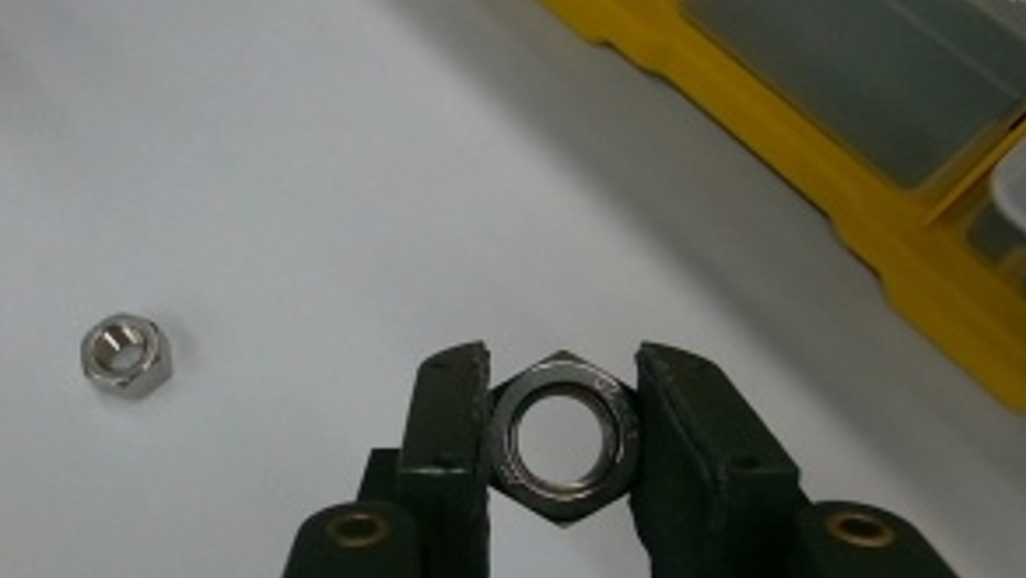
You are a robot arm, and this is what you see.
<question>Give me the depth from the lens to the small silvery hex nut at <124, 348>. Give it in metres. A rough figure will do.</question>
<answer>0.22 m</answer>
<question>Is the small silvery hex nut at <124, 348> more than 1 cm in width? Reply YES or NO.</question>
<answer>YES</answer>
